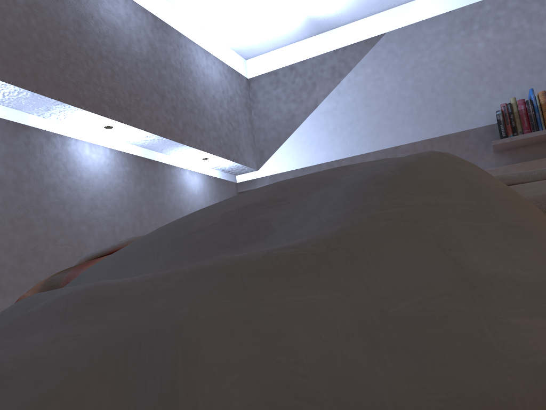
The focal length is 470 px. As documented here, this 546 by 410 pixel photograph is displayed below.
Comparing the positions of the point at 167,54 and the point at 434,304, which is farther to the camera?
the point at 167,54

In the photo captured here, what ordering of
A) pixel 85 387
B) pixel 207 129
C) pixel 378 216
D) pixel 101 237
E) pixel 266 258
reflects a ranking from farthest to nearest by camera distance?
1. pixel 207 129
2. pixel 101 237
3. pixel 378 216
4. pixel 266 258
5. pixel 85 387

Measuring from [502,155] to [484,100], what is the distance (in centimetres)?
41

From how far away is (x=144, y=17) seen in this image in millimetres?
2968

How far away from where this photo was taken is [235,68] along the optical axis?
13.0ft

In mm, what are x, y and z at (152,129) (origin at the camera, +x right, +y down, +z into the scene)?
(-723, -453, 2842)

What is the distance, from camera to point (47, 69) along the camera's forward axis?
222 centimetres

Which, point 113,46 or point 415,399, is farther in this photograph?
point 113,46

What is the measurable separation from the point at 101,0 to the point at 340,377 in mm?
2882

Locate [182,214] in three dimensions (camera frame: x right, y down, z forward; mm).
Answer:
(-636, 69, 3326)

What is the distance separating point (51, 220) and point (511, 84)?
2986 mm

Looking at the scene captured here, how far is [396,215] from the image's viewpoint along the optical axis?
0.30 metres

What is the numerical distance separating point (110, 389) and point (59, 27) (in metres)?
2.52

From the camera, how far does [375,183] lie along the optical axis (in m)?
0.33

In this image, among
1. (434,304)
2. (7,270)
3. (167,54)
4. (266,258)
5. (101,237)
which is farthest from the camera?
(167,54)

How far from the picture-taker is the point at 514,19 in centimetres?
324

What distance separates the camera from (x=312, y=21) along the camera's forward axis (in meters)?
3.68

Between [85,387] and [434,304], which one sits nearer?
[85,387]

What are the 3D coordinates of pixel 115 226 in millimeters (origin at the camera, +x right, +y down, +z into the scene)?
(-911, 122, 2735)

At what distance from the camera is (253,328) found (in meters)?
0.23

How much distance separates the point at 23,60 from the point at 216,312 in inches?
89.4

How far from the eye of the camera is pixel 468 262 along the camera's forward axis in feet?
0.89

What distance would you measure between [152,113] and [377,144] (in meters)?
1.68
